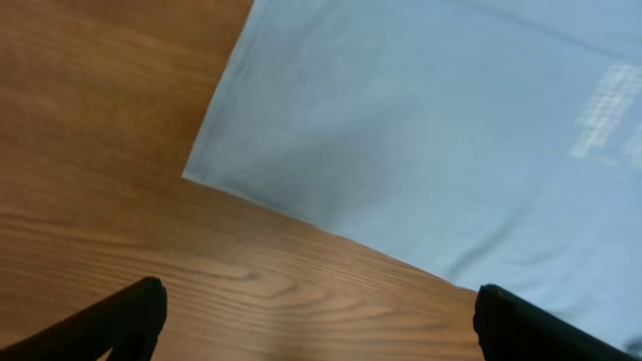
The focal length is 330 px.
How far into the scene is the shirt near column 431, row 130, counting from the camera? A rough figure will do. about 241 mm
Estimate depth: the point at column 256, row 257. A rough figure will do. about 270 mm
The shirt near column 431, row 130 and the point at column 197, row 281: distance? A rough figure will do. about 227 mm
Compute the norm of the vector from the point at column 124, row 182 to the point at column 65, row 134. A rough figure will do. about 54 mm
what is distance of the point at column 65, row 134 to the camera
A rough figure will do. about 243 mm
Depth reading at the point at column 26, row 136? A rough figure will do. about 243 mm
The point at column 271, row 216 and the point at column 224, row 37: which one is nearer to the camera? the point at column 224, row 37
